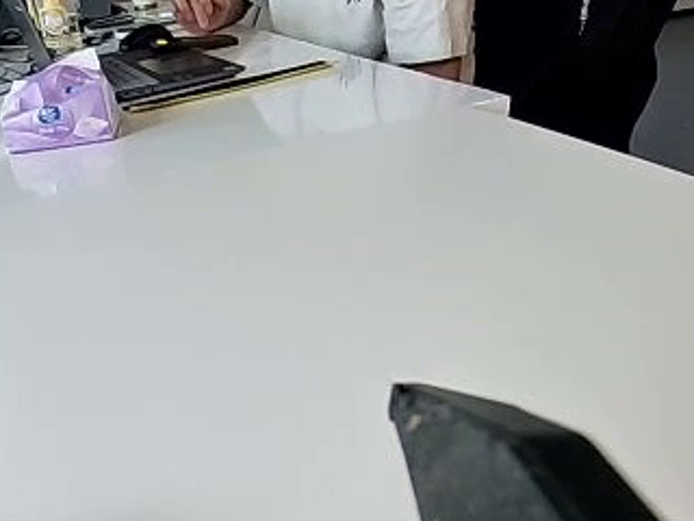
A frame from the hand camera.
Operator: Check which of the broad white counter @ column 432, row 302 and the tissue pack @ column 55, row 105 is farther from the camera. Tell me briefly.
Robot: The tissue pack, it's more distant.
Operator: Check which of the open laptop @ column 172, row 74 and the point at column 235, row 433 is farther from the camera. Tell me briefly.
Robot: The open laptop @ column 172, row 74, it's more distant.
Operator: Check which of the point at column 335, row 352 and the point at column 291, row 218 is farther from the camera. Tell me briefly.
Robot: The point at column 291, row 218, it's more distant.
Operator: Check which of the point at column 254, row 100 and the point at column 230, row 331 is farther from the camera. Tell me briefly.
Robot: The point at column 254, row 100, it's more distant.
Operator: Check which of the point at column 476, row 491 and the point at column 79, row 96 is farther from the camera. Tell me briefly.
Robot: The point at column 79, row 96, it's more distant.
Operator: How far does the open laptop @ column 172, row 74 sit from the tissue pack @ column 55, row 105? Tell me briefly.
Robot: Around 0.194 meters.
Operator: Please determine how far apart the broad white counter @ column 432, row 302 and the point at column 291, row 218 are. Tell me briefly.
Robot: That's roughly 0.132 meters.
